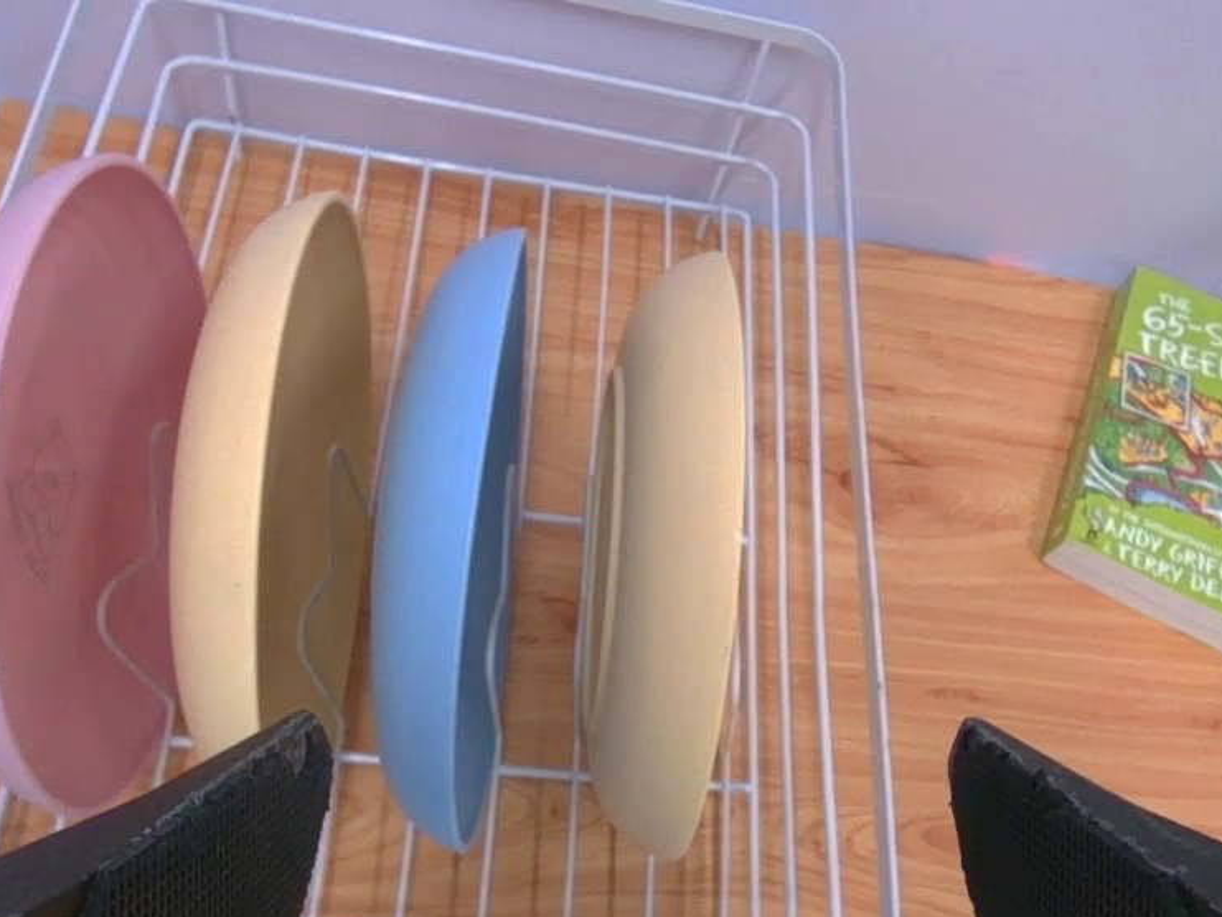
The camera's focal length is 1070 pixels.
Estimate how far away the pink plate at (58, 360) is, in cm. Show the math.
Physical span ~ 17.0 cm
Edge pixels: (24, 796), (75, 162)
Apparent span = sqrt((75 - 24)**2 + (796 - 162)**2) = 636 px
Depth = focal length * physical span / apparent span = 1070 * 17.0 / 636 = 28.6 cm
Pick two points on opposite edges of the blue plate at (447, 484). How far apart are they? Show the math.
Physical span ~ 17.0 cm
Edge pixels: (426, 831), (462, 252)
Apparent span = sqrt((462 - 426)**2 + (831 - 252)**2) = 580 px
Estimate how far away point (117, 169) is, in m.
0.31
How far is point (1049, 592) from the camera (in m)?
0.52
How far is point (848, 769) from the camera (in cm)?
46.4
